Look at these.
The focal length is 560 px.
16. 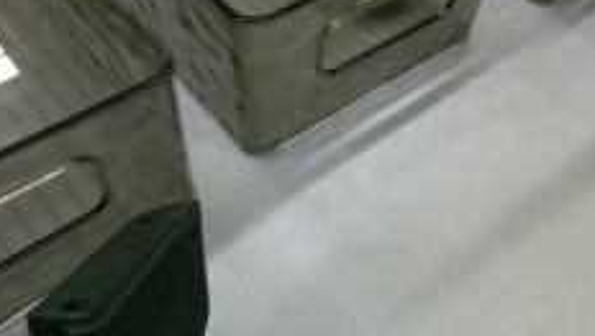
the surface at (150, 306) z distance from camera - 3.1 in
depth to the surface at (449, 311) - 8.3 in
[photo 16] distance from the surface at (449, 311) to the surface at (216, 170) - 4.6 in
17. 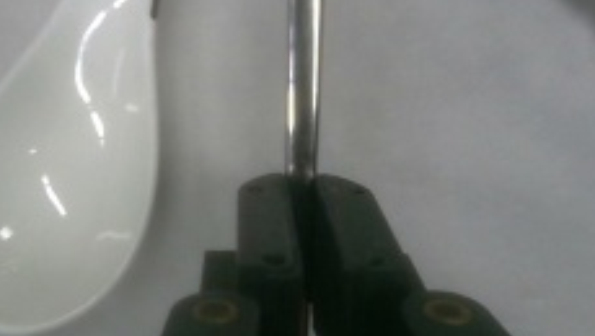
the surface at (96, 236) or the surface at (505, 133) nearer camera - the surface at (96, 236)
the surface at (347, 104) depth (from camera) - 5.0 in
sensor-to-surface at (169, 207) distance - 5.0 in
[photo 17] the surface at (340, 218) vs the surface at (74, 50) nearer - the surface at (340, 218)
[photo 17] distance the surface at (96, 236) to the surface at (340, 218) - 2.0 in
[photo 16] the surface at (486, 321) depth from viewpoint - 8.2 in
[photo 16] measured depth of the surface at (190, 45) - 9.5 in
